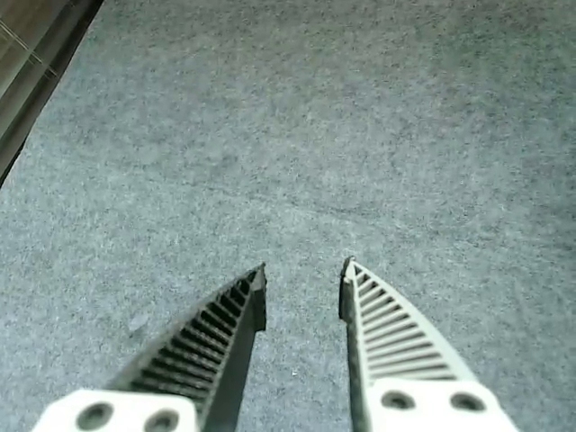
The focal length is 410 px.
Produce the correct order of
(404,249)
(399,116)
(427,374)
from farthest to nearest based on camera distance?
(399,116) → (404,249) → (427,374)

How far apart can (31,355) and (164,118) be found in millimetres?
237

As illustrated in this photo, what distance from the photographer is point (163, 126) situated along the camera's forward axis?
39.9 cm

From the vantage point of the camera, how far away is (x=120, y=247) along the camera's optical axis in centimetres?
35.0

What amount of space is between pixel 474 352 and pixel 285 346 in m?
0.120

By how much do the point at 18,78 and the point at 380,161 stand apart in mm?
421

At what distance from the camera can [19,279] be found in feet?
1.196

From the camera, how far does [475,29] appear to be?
349 mm

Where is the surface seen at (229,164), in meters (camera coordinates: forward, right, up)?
(0.358, -0.050, 0.044)

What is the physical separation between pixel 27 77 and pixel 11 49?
0.110ft

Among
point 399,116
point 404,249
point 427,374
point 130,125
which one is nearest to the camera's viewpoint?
point 427,374

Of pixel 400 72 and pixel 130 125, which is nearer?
pixel 400 72

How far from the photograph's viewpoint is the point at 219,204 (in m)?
0.343

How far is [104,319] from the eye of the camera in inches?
12.73

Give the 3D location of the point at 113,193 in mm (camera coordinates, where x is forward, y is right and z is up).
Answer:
(378, -160, 19)

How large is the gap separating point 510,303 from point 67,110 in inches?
18.04

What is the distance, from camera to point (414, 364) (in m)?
0.087

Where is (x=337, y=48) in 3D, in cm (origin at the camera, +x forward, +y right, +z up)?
(38.3, 4.8, 15.5)

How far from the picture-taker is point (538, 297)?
9.96 inches

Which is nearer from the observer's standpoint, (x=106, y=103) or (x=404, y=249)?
(x=404, y=249)

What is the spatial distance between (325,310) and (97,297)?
188mm

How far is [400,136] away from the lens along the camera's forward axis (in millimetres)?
325

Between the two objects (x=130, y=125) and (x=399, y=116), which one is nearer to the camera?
(x=399, y=116)
